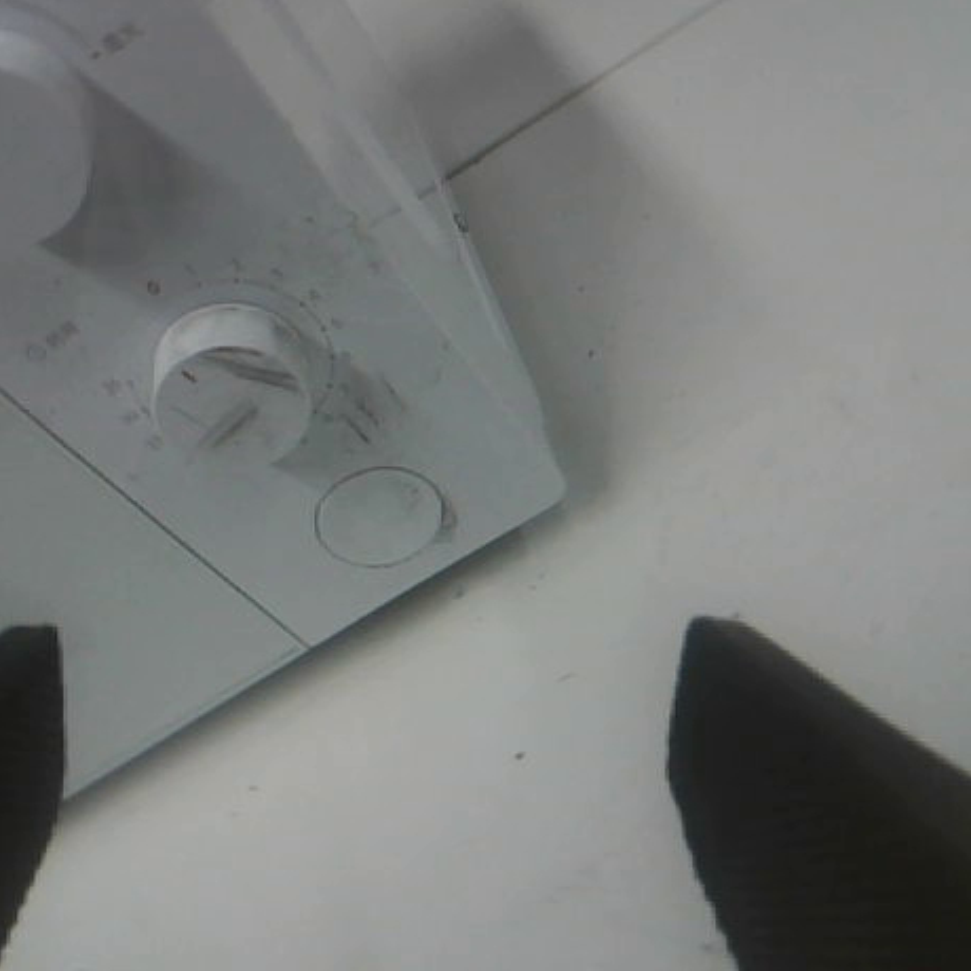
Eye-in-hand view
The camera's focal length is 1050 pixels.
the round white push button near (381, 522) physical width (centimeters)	4
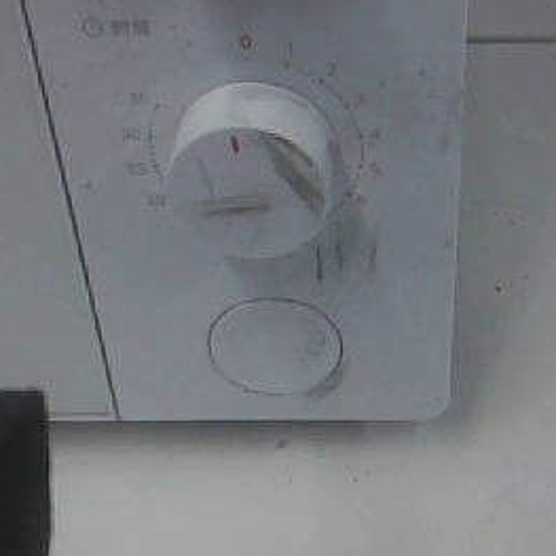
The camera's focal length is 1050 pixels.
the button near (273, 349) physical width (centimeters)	4
